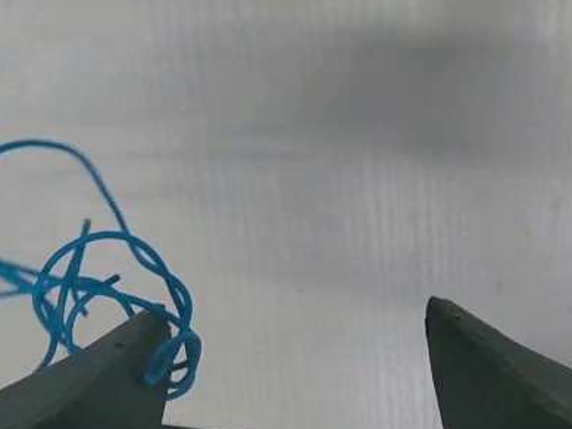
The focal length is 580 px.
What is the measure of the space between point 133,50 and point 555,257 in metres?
0.175

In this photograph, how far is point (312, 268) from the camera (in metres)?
0.234

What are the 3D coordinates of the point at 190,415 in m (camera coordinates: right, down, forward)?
(-0.048, 0.101, 0.284)

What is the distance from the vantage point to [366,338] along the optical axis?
239mm

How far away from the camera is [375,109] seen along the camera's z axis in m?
0.204

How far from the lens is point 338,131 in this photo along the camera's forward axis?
21.0cm

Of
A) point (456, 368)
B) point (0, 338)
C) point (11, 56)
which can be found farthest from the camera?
point (0, 338)

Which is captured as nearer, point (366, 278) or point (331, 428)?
point (366, 278)

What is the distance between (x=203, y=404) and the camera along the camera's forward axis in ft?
0.914

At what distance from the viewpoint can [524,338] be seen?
0.219 metres

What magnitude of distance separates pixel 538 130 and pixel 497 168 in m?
0.018

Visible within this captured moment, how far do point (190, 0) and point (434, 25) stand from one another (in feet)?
0.281

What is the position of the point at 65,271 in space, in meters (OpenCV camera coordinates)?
(-0.103, 0.027, 0.271)

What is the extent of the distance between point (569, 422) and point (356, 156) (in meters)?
0.150

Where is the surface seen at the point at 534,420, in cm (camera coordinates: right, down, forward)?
(3.6, 3.0, 8.0)

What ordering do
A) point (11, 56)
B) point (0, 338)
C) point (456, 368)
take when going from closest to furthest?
point (456, 368), point (11, 56), point (0, 338)

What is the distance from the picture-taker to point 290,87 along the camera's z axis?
0.209m

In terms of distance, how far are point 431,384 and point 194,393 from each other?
0.375 feet

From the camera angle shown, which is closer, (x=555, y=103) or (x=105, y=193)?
(x=555, y=103)

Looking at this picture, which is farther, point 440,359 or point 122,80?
point 122,80

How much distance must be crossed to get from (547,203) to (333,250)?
0.266 ft

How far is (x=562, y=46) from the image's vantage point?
180mm

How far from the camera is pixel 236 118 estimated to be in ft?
0.720
